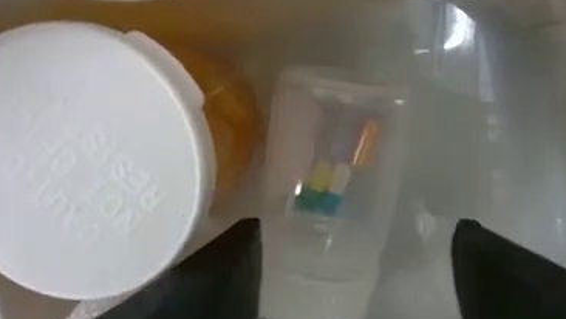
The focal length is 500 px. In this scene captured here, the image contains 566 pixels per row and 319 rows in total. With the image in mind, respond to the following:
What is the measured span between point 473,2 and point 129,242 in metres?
0.111

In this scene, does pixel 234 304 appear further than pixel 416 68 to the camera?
No

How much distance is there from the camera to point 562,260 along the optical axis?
0.147 m

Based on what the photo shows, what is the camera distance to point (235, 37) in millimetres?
140

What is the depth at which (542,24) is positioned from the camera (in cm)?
13.5

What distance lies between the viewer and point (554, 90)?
0.138 meters

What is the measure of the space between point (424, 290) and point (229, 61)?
9.1 cm

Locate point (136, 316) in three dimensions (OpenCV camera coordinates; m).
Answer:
(-0.019, 0.020, 0.065)

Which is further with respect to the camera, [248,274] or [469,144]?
[469,144]

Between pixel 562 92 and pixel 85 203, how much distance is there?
0.417ft

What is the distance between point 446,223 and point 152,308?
4.14 inches

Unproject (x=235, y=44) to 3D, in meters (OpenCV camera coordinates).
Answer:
(-0.013, -0.033, 0.142)

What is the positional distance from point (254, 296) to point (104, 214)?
0.101 ft

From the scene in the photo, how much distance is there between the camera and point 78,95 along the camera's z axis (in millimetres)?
79

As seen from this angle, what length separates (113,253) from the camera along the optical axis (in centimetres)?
8.7

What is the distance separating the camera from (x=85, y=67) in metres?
0.078

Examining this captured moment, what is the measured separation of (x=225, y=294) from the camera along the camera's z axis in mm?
77

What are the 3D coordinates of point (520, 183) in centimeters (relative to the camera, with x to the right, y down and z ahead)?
(7.0, 0.7, 14.4)

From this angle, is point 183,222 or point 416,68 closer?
point 183,222

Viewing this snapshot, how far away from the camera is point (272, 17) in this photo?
13.8cm
